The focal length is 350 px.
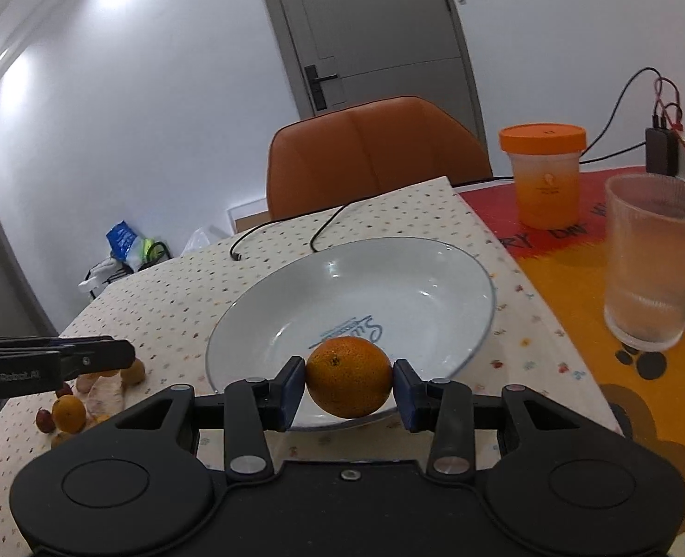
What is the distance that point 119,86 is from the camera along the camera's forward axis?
4.691 feet

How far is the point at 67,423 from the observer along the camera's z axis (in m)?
0.227

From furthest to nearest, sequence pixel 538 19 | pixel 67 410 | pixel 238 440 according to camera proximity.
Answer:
pixel 538 19 > pixel 67 410 > pixel 238 440

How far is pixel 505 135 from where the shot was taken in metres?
0.319

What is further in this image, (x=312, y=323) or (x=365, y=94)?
(x=365, y=94)

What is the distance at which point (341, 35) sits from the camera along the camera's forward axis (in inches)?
53.62

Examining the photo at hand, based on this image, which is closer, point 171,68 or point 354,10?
point 354,10

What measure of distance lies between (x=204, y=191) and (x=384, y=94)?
3.500 feet

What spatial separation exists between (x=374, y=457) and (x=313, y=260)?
198 millimetres

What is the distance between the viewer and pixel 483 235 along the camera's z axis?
0.341 metres

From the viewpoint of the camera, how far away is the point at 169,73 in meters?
1.427

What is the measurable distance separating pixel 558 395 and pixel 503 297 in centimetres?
10.3

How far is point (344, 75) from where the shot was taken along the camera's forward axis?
4.799 feet

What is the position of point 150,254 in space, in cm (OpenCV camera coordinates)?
(-109.4, -13.8, 175.8)

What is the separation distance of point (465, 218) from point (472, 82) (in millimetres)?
1466

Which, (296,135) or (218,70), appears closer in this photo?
(296,135)

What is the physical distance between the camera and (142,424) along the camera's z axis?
0.235 feet

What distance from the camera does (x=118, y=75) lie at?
1.397 m

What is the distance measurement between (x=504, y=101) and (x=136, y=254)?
2029 millimetres

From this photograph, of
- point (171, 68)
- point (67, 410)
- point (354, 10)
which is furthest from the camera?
point (171, 68)

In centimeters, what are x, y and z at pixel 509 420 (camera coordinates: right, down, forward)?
(4.1, 3.5, 7.2)

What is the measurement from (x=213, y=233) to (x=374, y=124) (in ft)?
4.357

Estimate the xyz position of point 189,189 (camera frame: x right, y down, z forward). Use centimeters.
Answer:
(-84.5, -48.9, 174.6)
